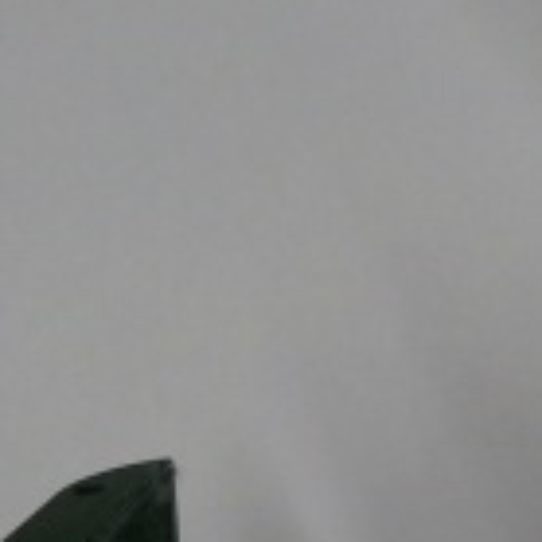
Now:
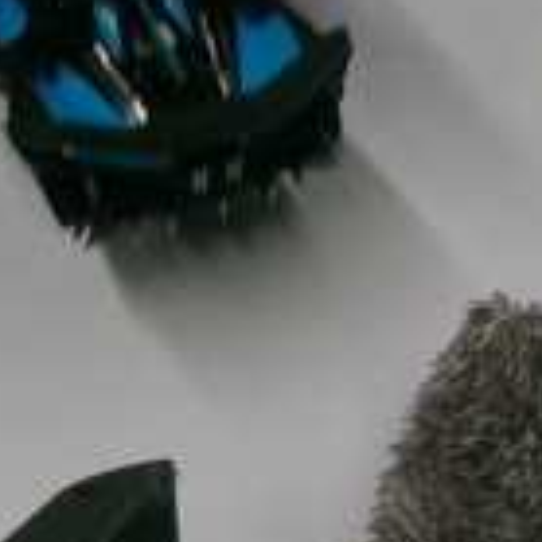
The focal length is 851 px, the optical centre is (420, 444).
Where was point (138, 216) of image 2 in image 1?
moved
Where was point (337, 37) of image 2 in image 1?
moved
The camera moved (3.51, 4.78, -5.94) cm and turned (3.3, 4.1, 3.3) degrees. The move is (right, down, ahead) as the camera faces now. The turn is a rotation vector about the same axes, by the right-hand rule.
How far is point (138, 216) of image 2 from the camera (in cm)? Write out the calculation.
Same point in image 1: it moved, so can't triangulate
Depth ~ 17.2 cm
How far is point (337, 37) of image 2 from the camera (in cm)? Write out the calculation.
Same point in image 1: it moved, so can't triangulate
Depth ~ 16.9 cm
